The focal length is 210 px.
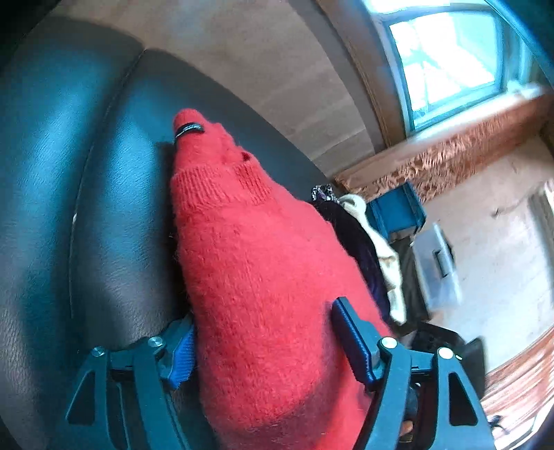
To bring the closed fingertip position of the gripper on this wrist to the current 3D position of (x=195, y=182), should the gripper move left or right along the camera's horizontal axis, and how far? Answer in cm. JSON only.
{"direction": "left", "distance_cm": 4.6}

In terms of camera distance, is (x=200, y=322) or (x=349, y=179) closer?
(x=200, y=322)

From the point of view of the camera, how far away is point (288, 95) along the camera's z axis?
0.541m

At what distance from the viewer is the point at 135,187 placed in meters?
0.126

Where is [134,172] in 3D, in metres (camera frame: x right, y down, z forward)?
(-0.105, -0.049, 0.128)

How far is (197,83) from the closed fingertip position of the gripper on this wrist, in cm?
30.9

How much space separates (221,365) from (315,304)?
0.054 meters

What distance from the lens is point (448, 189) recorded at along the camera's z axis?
108.4 centimetres

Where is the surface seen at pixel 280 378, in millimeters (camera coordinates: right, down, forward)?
(3, 56, 71)

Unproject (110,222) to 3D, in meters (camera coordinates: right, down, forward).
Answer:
(-0.102, -0.010, 0.104)

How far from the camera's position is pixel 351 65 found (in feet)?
1.498

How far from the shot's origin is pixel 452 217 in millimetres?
1089

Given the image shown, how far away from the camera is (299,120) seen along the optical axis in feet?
2.131

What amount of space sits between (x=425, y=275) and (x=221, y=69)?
1077mm

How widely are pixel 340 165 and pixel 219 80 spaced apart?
689 mm

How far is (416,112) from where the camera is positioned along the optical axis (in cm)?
83.1

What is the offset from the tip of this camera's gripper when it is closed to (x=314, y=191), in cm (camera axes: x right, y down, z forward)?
(9.6, -14.1, 34.2)

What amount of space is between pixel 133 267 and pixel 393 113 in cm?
97.1

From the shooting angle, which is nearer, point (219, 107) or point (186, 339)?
point (186, 339)

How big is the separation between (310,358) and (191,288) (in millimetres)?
64

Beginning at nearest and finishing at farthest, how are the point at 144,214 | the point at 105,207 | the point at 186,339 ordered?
the point at 186,339
the point at 105,207
the point at 144,214

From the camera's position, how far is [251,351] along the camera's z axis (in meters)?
0.075

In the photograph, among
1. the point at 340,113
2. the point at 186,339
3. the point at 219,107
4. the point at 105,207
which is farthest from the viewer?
the point at 340,113

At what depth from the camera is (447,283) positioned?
0.668 metres

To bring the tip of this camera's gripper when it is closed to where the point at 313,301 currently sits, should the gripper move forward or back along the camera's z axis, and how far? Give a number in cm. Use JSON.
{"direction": "back", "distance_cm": 2.8}

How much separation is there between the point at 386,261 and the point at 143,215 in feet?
2.084

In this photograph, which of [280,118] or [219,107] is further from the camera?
[280,118]
